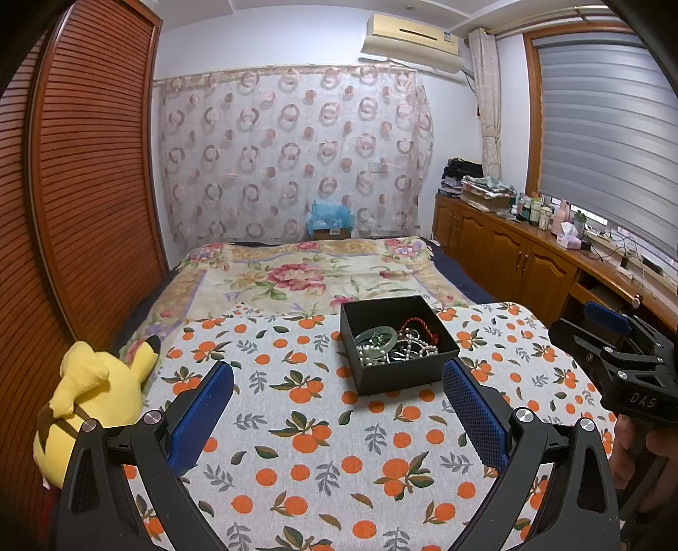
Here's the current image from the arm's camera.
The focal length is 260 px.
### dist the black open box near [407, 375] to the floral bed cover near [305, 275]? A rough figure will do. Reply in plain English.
The real-world distance between the black open box near [407, 375] and the floral bed cover near [305, 275] is approximately 95 cm.

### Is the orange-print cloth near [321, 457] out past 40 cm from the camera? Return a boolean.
false

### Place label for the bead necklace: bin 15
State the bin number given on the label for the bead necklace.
Bin 15

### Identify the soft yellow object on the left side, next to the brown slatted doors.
It is a yellow plush toy.

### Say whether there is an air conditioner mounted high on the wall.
Yes, there is one.

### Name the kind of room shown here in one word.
Bedroom

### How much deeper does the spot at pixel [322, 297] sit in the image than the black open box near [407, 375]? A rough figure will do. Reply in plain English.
Compared with the black open box near [407, 375], the spot at pixel [322, 297] is farther from the lens by 73 cm.

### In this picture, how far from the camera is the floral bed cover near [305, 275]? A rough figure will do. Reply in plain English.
The depth of the floral bed cover near [305, 275] is 120 cm.

